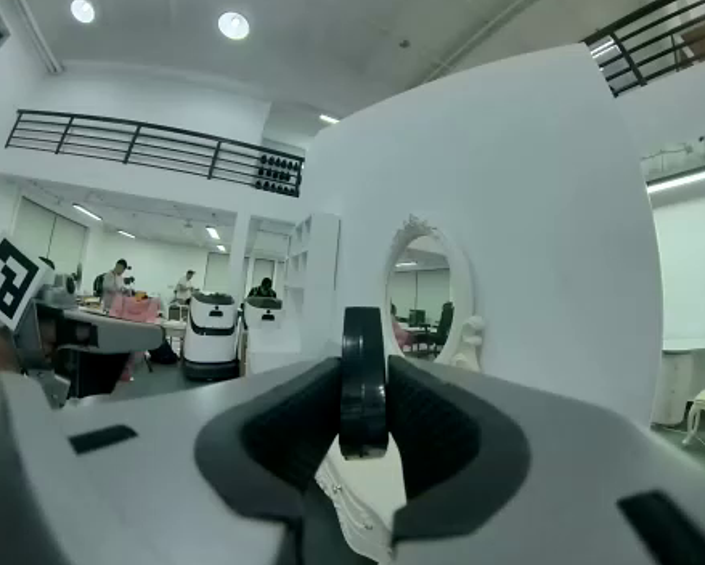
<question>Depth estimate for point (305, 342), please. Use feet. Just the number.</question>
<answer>6.2</answer>
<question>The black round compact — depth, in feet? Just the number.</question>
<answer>0.4</answer>
